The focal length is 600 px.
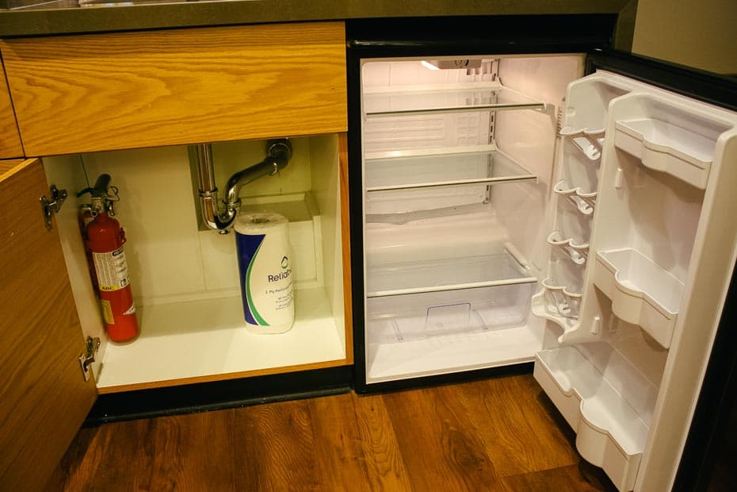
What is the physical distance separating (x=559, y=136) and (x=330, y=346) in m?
0.75

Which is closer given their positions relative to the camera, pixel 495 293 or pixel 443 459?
pixel 443 459

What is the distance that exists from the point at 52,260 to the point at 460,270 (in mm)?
1038

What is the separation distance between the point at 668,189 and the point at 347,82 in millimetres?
622

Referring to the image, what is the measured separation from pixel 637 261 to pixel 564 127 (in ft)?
1.01

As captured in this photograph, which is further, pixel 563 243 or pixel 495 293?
pixel 495 293

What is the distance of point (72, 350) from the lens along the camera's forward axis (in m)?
1.23

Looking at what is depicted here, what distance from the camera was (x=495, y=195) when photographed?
183 cm

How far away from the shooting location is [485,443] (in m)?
1.35

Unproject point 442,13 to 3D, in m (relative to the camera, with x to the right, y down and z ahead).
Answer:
(0.14, -0.44, 1.14)

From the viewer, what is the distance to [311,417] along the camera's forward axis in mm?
1437

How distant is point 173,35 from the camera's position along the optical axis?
1064 millimetres

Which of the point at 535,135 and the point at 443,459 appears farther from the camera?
the point at 535,135

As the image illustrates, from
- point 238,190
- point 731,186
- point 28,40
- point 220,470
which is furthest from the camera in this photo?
point 238,190

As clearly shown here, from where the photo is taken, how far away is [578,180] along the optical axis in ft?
4.27

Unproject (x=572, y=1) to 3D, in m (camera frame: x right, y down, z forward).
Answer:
(0.40, -0.48, 1.18)

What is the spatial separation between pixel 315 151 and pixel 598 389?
897 millimetres

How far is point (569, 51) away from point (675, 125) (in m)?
0.32

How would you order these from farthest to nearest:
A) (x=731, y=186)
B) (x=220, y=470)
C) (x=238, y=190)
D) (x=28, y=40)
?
(x=238, y=190)
(x=220, y=470)
(x=28, y=40)
(x=731, y=186)

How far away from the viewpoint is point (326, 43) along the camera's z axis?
3.68 ft

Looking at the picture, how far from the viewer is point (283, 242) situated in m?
1.51

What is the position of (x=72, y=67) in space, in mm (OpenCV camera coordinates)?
(-522, -315, 1060)

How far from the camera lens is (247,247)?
1.49 m
